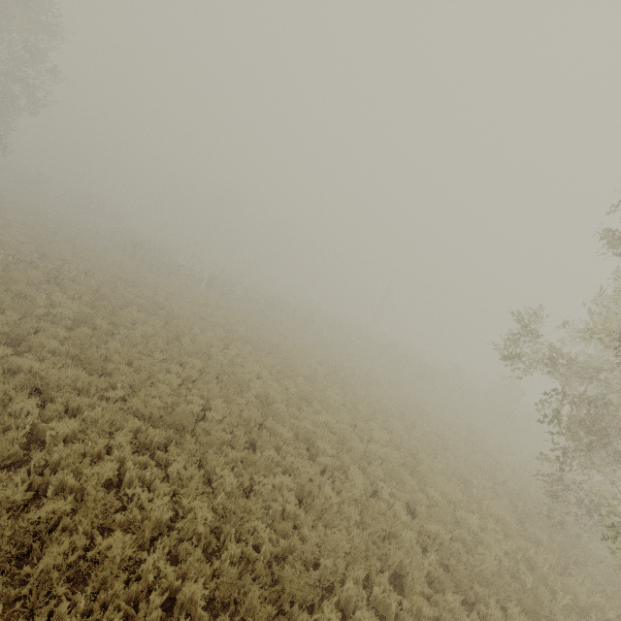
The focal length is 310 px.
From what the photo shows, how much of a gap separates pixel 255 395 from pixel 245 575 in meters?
6.79

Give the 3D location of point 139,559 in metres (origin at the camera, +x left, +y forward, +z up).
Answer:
(2.64, 4.79, -3.84)

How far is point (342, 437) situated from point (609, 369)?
26.3 feet

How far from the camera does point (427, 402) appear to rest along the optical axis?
2092 centimetres

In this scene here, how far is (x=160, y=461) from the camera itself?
6.80 m

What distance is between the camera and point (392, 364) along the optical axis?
29.8 metres

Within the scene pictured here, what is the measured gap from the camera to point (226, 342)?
1534 cm

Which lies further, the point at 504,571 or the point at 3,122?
the point at 3,122

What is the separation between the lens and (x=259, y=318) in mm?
25281

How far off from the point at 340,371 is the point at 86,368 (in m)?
13.1

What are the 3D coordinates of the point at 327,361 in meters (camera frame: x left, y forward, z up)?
(-1.16, 21.14, -3.47)

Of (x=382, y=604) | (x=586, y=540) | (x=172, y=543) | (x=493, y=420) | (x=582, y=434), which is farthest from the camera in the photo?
(x=493, y=420)

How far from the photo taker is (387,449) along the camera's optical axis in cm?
1137

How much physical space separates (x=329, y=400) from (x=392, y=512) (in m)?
6.09

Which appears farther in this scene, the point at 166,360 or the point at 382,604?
the point at 166,360

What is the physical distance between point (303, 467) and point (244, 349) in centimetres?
833

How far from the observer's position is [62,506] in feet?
14.9

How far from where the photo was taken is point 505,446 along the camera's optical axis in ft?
59.5

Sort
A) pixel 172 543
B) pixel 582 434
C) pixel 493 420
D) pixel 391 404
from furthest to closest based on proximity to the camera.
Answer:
1. pixel 493 420
2. pixel 391 404
3. pixel 582 434
4. pixel 172 543

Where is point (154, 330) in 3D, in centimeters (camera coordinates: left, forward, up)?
(667, 1330, -85)

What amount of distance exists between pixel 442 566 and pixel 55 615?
7.57m
